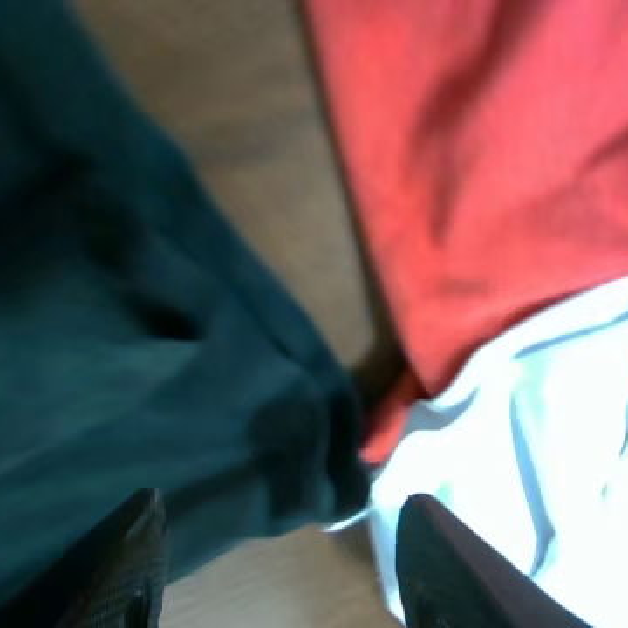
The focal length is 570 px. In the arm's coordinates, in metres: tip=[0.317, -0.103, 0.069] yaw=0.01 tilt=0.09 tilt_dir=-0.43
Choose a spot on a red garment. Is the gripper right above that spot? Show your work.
Red garment: pixel (520, 105)
Where the gripper would land: (262, 319)
Gap right in the image ≈ 0.058 m
Gap up in the image ≈ 0.058 m
Image right, in the arm's axes = (cos(yaw), sin(yaw)) = (cos(0.01), sin(0.01)) = (1.000, 0.010)
Image up, in the arm's axes = (-sin(yaw), cos(yaw)) = (-0.010, 1.000)
Move = gap right × image right + gap up × image up = 0.058 × (1.000, 0.010) + 0.058 × (-0.010, 1.000) = (0.057, 0.059) m
Target = tip + move = (0.317, -0.103) + (0.057, 0.059) = (0.374, -0.044) m
Length of the move = √(0.057² + 0.059²) = 0.082 m
Lined up (within 0.02 m)? 0.082 ≥ 0.02, so no
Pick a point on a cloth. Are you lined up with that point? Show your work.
Cloth: pixel (625, 442)
Where the gripper would land: (262, 319)
Gap right in the image ≈ 0.107 m
Gap up in the image ≈ -0.036 m
Image right, in the arm's axes = (cos(yaw), sin(yaw)) = (cos(0.01), sin(0.01)) = (1.000, 0.010)
Image up, in the arm's axes = (-sin(yaw), cos(yaw)) = (-0.010, 1.000)
Move = gap right × image right + gap up × image up = 0.107 × (1.000, 0.010) + (-0.036) × (-0.010, 1.000) = (0.107, -0.035) m
Target = tip + move = (0.317, -0.103) + (0.107, -0.035) = (0.424, -0.138) m
Length of the move = √(0.107² + (-0.035)²) = 0.113 m
Lined up (within 0.02 m)? 0.113 ≥ 0.02, so no
